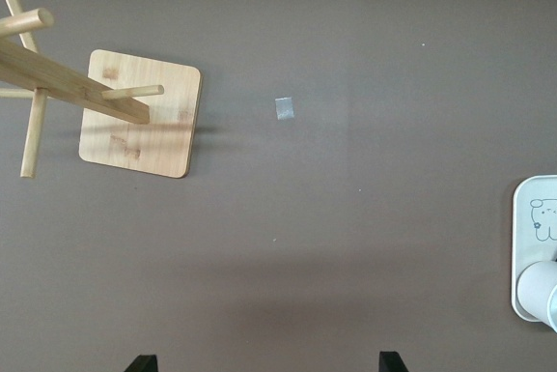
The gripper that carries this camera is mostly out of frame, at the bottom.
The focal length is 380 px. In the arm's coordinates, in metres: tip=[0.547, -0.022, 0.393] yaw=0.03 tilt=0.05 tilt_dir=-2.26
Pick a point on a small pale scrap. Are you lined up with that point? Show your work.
Small pale scrap: pixel (284, 104)
Going straight down, the gripper lands at: (296, 229)
Gap right in the picture ≈ -0.015 m
Gap up in the picture ≈ 0.181 m
Picture right, in the arm's axes = (cos(yaw), sin(yaw)) = (cos(0.03), sin(0.03)) = (1.000, 0.030)
Picture up, in the arm's axes = (-sin(yaw), cos(yaw)) = (-0.030, 1.000)
Move = gap right · picture right + gap up · picture up = -0.015 · (1.000, 0.030) + 0.181 · (-0.030, 1.000) = (-0.020, 0.181) m
Target = tip + move = (0.547, -0.022) + (-0.020, 0.181) = (0.527, 0.159) m
Length of the move = √((-0.020)² + 0.181²) = 0.182 m
Lined up (within 0.02 m)? 0.182 ≥ 0.02, so no
